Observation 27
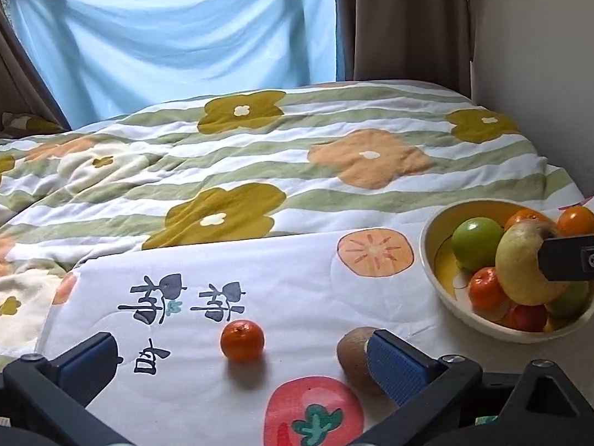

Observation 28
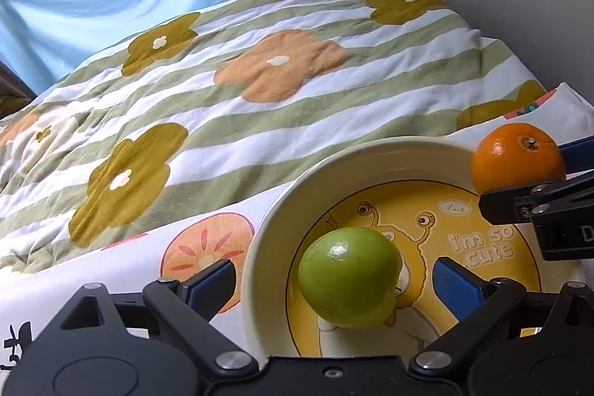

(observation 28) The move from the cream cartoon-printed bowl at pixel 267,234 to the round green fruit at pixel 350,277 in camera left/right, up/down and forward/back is 48mm right, 12mm down and 49mm back.
